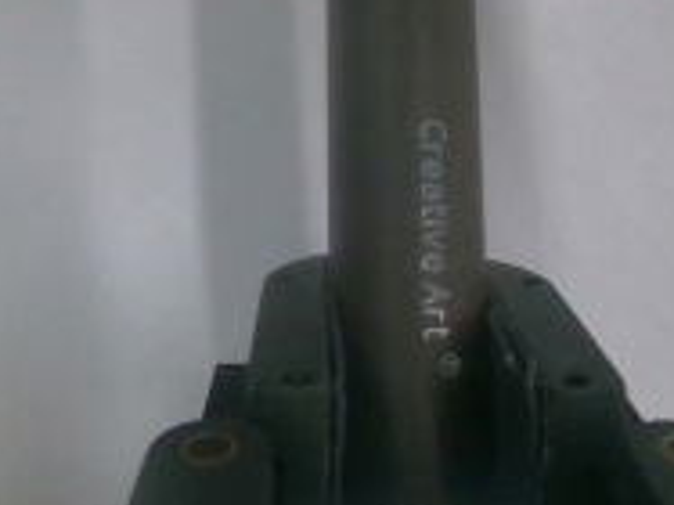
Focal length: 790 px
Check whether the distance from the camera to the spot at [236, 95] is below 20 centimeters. yes
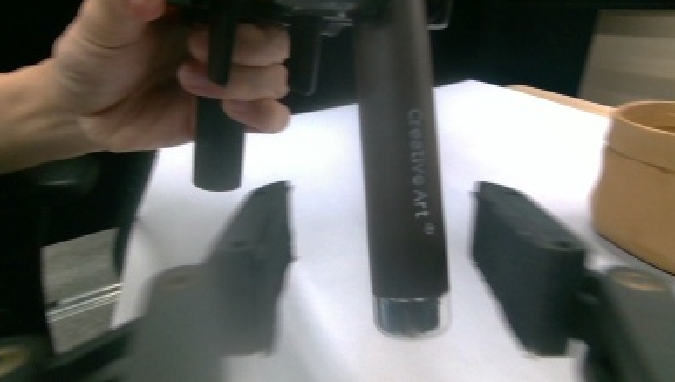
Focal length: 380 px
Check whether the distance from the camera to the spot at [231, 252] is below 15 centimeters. yes
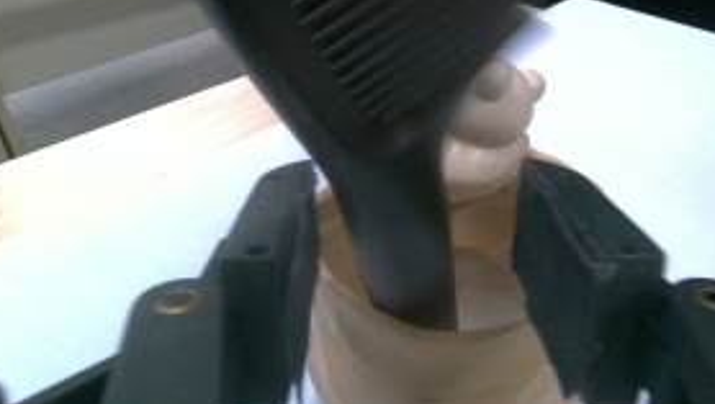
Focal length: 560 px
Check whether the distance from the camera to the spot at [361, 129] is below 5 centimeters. no
